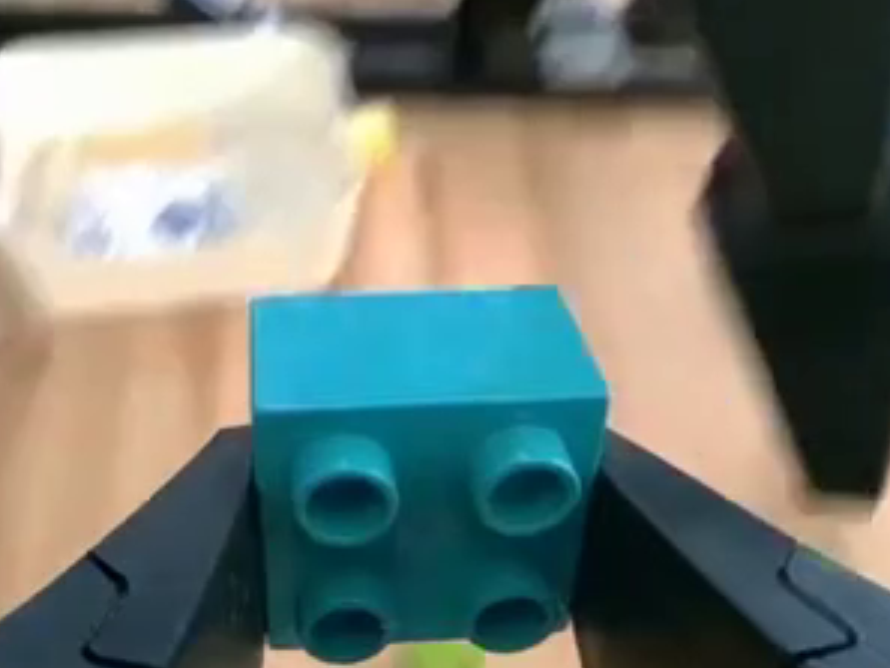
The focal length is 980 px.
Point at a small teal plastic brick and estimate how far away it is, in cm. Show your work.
Position in the image: (427, 510)
Endpoints: (427, 290), (433, 641)
Apparent span = sqrt((433 - 427)^2 + (641 - 290)^2) = 351 px
True span: about 3.5 cm
Distance from the camera = focal length * true span / apparent span = 980 * 3.5 / 351 = 9.8 cm
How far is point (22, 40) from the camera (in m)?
0.652
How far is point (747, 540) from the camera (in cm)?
7.6
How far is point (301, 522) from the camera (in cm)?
8.7
